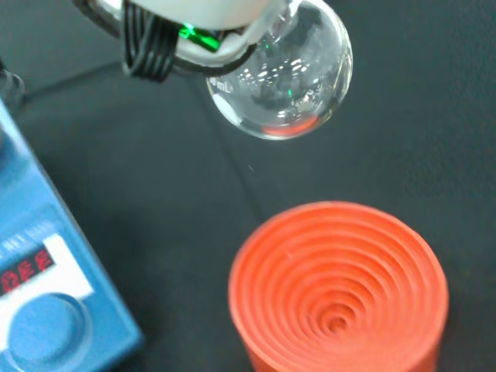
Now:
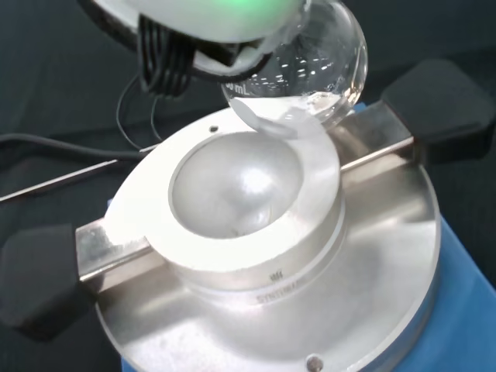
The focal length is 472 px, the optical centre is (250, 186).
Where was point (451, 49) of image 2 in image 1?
[97, 67]
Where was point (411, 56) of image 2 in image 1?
[71, 75]
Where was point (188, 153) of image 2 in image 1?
out of view
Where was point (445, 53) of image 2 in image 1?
[93, 69]
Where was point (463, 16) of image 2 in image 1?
[110, 48]
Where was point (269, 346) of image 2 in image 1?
out of view
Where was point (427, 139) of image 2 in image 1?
out of view
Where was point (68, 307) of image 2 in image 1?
out of view
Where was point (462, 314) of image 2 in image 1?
[9, 169]
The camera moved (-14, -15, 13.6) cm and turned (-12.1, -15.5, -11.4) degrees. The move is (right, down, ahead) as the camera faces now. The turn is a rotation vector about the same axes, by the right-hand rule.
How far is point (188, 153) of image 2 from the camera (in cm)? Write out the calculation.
In image 1: out of view, so can't triangulate
Estimated depth ≈ 19.2 cm
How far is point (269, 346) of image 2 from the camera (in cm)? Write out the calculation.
In image 1: out of view, so can't triangulate
Estimated depth ≈ 16.1 cm
